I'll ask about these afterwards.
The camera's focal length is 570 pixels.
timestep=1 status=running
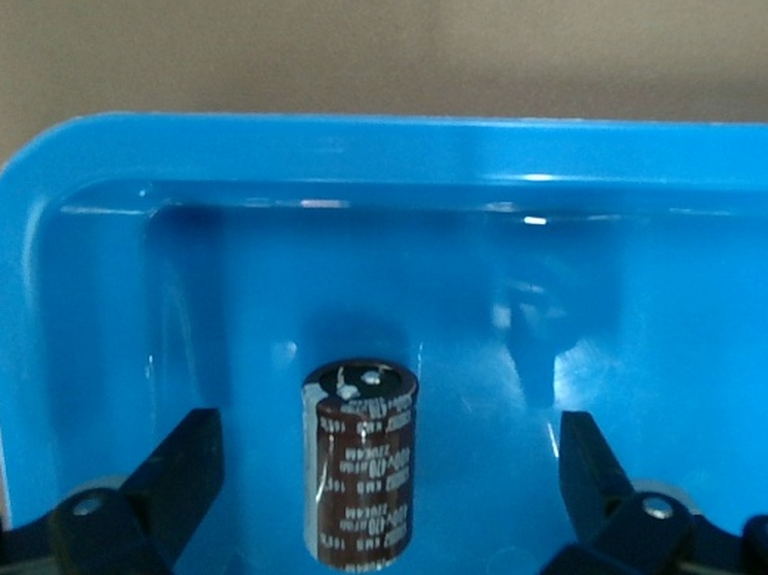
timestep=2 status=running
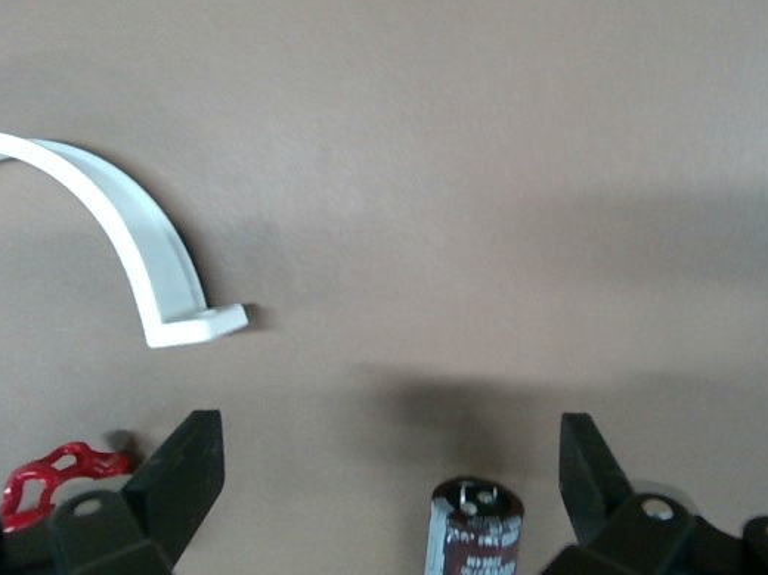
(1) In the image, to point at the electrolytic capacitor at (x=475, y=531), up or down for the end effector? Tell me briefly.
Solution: In the picture, down.
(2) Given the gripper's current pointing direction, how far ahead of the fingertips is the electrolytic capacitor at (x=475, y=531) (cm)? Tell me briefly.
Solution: About 0.5 cm.
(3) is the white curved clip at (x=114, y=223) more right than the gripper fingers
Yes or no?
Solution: No.
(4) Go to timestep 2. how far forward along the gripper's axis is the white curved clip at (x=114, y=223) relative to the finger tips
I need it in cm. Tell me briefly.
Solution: Roughly 3.6 cm.
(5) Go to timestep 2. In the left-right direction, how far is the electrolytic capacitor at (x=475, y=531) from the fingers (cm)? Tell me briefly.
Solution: Estimate: 2.5 cm right.
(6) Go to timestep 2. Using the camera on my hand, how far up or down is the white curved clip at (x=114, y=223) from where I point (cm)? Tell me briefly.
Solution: Should be 6.1 cm up.
